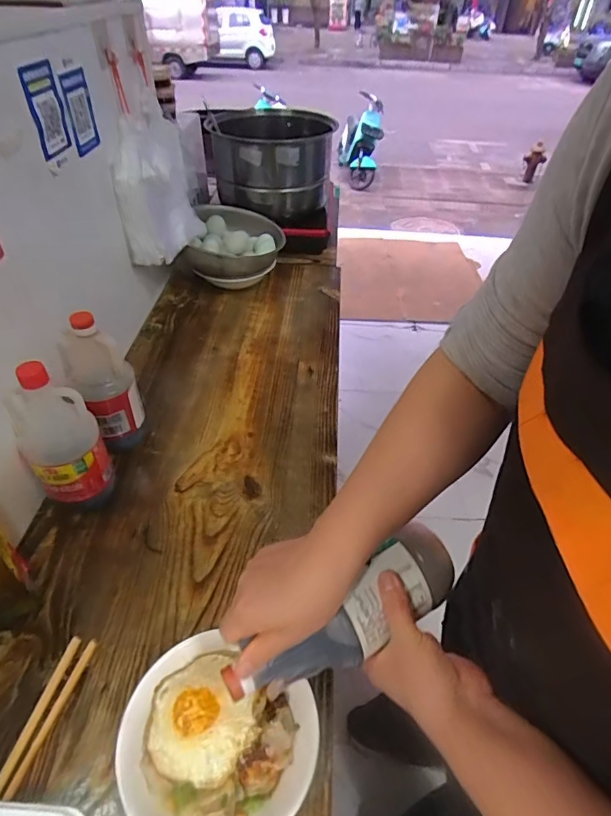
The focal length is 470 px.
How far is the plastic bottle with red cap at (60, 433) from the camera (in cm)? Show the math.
Edges: (21, 363), (91, 505)
Actual size ≈ 18.8 cm
Size in the image = √((91 − 21)² + (505 − 363)²) = 158 px
Depth = focal length × actual size / size in the image = 470 × 18.8 / 158 = 55.9 cm
